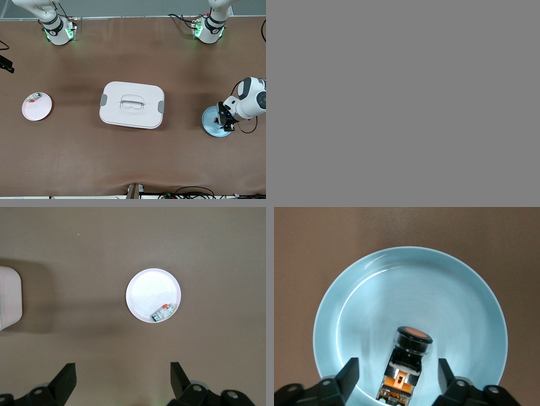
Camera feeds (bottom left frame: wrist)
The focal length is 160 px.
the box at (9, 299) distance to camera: 19.0 inches.
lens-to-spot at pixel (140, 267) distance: 21.3 inches.
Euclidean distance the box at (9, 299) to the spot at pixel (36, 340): 7.4 inches.
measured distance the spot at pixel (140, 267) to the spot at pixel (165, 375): 16.3 inches.
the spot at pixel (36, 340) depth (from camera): 23.4 inches.
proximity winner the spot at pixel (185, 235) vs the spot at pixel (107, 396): The spot at pixel (185, 235).
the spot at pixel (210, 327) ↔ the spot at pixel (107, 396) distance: 18.7 inches.
